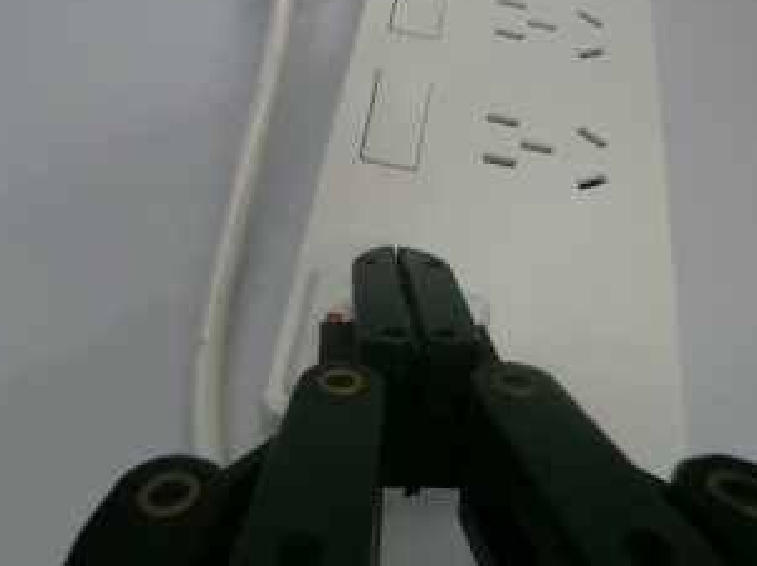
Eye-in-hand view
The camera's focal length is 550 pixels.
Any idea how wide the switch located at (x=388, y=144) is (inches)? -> 0.5 in.
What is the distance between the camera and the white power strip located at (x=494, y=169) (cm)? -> 13.0 cm.
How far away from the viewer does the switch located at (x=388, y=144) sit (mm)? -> 130 mm.
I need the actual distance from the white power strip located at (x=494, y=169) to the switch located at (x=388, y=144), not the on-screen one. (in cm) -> 2.6 cm.
